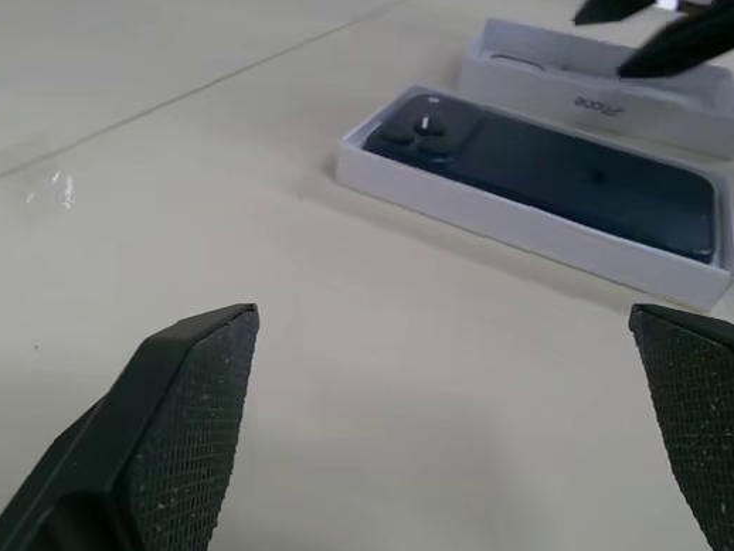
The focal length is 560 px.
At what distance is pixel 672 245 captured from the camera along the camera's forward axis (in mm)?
224

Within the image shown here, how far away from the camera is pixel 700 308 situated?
0.21 metres

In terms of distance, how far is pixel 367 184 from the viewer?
0.26 m

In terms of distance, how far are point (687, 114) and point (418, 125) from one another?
0.20 m

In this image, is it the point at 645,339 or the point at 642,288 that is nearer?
the point at 645,339

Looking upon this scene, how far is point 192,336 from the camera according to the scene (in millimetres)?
79

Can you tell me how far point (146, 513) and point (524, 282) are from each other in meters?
0.19

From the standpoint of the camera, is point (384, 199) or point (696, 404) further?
point (384, 199)

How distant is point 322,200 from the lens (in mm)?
262

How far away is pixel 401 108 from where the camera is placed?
0.968 ft

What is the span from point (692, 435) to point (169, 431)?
7.3 centimetres

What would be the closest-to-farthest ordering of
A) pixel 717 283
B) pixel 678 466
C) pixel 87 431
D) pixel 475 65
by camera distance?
1. pixel 87 431
2. pixel 678 466
3. pixel 717 283
4. pixel 475 65

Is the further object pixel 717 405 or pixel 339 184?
pixel 339 184

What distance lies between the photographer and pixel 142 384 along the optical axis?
6.9 cm

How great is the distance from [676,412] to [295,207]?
7.76 inches

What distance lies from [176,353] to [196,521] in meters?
0.02

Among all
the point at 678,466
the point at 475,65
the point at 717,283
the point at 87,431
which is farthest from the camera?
the point at 475,65

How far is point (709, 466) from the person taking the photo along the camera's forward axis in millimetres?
75

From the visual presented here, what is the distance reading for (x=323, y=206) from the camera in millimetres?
259

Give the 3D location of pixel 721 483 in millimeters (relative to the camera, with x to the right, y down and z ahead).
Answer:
(48, 28, 72)

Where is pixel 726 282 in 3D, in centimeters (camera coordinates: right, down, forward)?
(14.5, 0.3, 21.6)

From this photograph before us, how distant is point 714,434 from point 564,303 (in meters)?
0.15

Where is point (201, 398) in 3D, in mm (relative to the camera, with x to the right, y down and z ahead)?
(-22, 17, 76)
